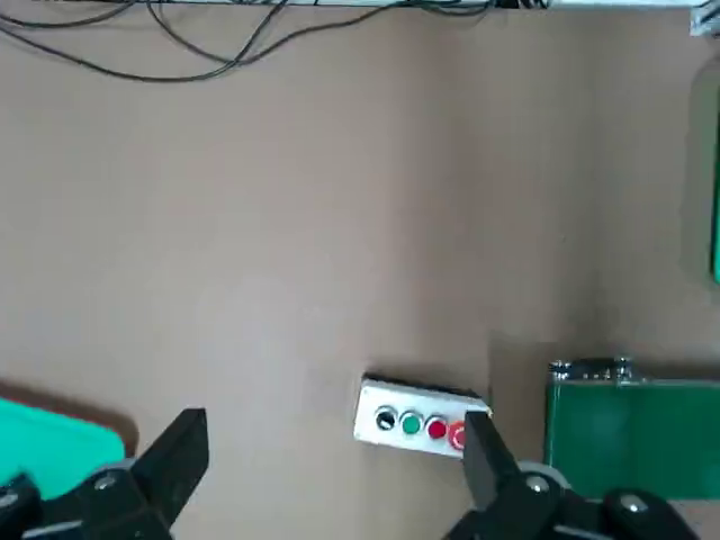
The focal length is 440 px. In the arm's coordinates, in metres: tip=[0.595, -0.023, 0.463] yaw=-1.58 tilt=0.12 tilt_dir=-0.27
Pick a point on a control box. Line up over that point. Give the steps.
Control box: pixel (420, 421)
Where the gripper would land: (351, 309)
Error right in the image ~ 0.088 m
Error up in the image ~ -0.137 m
Image right, in the arm's axes = (cos(yaw), sin(yaw)) = (cos(-1.58), sin(-1.58)) = (-0.009, -1.000)
Image up, in the arm's axes = (-sin(yaw), cos(yaw)) = (1.000, -0.009)
Move = error right * image right + error up * image up = 0.088 * (-0.009, -1.000) + (-0.137) * (1.000, -0.009) = (-0.138, -0.087) m
Goal = tip + move = (0.595, -0.023) + (-0.138, -0.087) = (0.457, -0.110) m
Length of the move = sqrt((-0.138)**2 + (-0.087)**2) = 0.163 m
Lined up already (within 0.02 m)? 0.163 >= 0.02, so no
